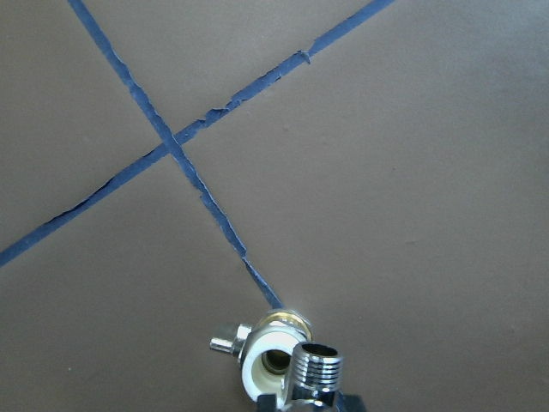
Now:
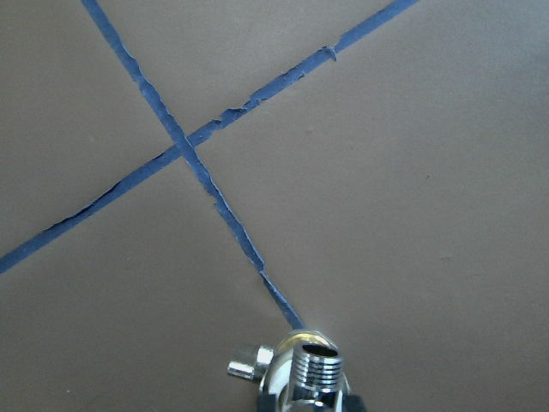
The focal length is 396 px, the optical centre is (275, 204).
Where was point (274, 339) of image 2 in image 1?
[254, 318]
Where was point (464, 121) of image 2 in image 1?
[426, 118]
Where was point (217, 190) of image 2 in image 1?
[202, 184]
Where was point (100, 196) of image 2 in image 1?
[95, 191]
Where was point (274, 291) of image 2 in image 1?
[255, 275]
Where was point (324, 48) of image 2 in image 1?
[299, 52]
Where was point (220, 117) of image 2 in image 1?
[205, 117]
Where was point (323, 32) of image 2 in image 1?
[298, 37]
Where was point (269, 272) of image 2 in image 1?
[251, 258]
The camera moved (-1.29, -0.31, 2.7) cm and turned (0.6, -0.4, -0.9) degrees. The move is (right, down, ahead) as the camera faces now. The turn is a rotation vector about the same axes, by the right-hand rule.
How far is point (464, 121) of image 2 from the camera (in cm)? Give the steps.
Match in image 1: (426, 118)
Lens distortion: small
Without the rotation = (426, 118) rotated by (-0.6, 0.4, 0.9) degrees = (430, 125)
Parallax in x = 430 - 464 = -34 px
Pixels from centre = 430 - 275 = 155 px
Depth = (focal length * move right - pixels from centre * move ahead) / parallax = (396 * (-1.29) - 155 * 2.7) / (-34) = (-510.84 - 418.5) / (-34) = -929.34 / (-34) = 27.3 cm
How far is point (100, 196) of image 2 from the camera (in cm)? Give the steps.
Match in image 1: (95, 191)
Lens distortion: small
Without the rotation = (95, 191) rotated by (-0.6, 0.4, 0.9) degrees = (99, 192)
Parallax in y = 192 - 196 = -4 px, too small to triangulate
Depth by eye: about 28.8 cm
